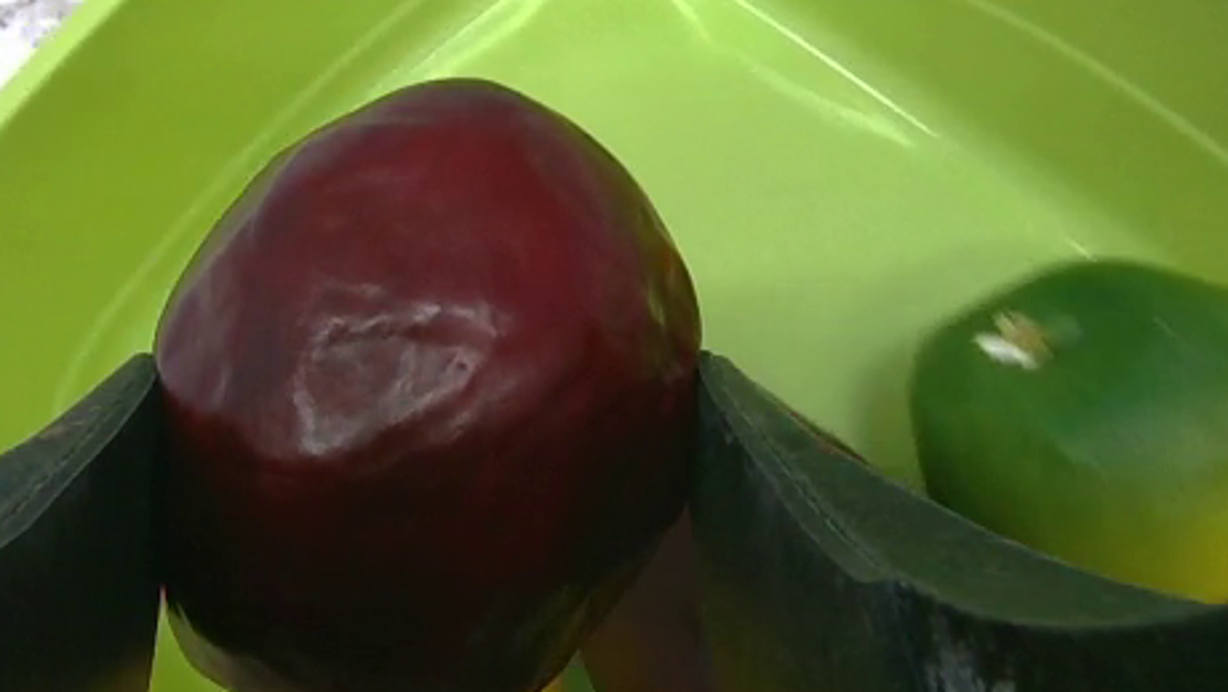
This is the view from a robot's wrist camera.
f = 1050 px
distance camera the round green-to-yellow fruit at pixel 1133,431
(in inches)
Roughly 7.1 in.
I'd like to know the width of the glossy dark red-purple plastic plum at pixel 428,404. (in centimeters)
Roughly 6.6 cm.
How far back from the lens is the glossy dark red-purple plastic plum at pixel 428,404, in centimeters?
Roughly 10.6 cm.
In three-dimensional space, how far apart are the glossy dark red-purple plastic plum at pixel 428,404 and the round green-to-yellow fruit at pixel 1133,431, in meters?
Roughly 0.142 m.
